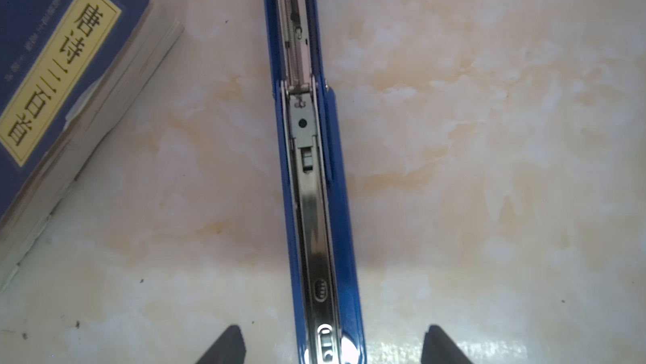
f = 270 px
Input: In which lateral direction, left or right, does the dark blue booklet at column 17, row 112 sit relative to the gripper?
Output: Left
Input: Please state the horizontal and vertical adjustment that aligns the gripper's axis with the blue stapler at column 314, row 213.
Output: 6 millimeters left, 22 millimeters up
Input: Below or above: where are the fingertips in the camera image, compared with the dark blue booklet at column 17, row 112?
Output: Below
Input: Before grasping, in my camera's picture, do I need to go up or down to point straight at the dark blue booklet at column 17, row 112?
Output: Up
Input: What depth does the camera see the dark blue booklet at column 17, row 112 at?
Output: About 142 millimeters
